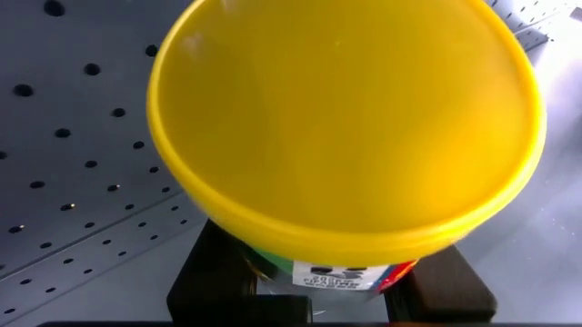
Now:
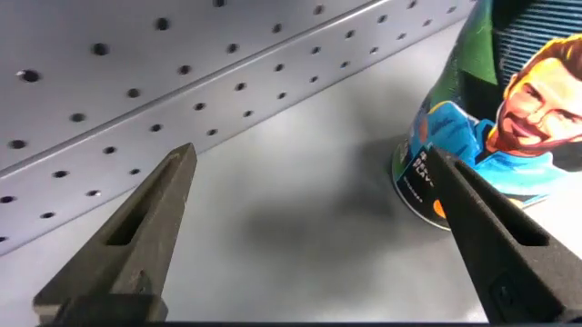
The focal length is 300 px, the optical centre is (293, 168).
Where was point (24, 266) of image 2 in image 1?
out of view
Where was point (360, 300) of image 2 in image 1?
out of view
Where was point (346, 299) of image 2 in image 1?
out of view
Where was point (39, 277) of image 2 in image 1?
out of view
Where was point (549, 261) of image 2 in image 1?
on the gripper
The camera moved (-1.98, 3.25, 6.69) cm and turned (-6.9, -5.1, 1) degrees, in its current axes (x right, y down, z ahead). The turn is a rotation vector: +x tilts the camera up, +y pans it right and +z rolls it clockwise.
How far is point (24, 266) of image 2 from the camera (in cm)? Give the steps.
Same point in image 1: out of view, so can't triangulate
Estimated depth ~ 18.0 cm
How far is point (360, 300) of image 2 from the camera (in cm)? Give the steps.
Same point in image 1: out of view, so can't triangulate
Estimated depth ~ 15.9 cm
